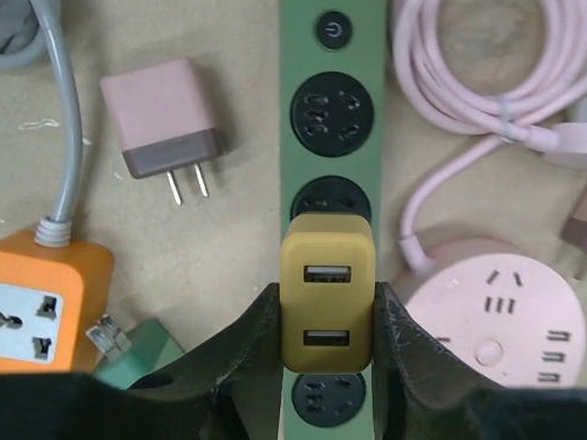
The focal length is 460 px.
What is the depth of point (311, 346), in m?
0.126
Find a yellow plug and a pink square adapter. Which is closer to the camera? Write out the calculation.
Yellow plug: at (326, 293), depth ≈ 12.3 cm
Pink square adapter: at (159, 109), depth ≈ 19.1 cm
Comparison: 12.3 < 19.1
Closer to the camera: yellow plug
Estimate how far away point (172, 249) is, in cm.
22.8
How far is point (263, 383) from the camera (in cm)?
9.1
